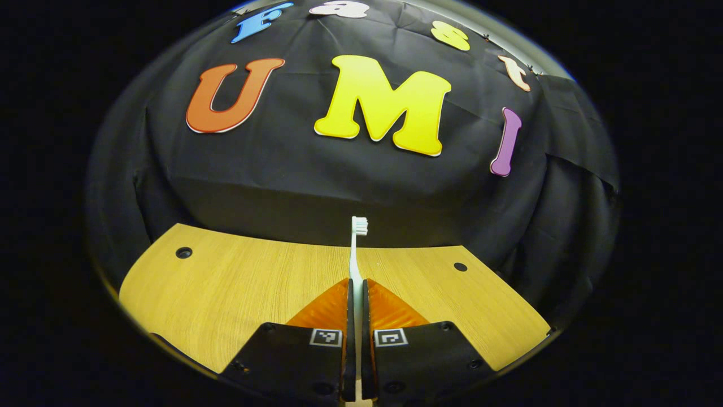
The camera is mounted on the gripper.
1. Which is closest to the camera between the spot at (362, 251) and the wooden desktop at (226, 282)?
wooden desktop at (226, 282)
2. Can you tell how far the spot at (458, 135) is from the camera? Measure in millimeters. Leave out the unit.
449
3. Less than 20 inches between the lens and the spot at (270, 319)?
Yep
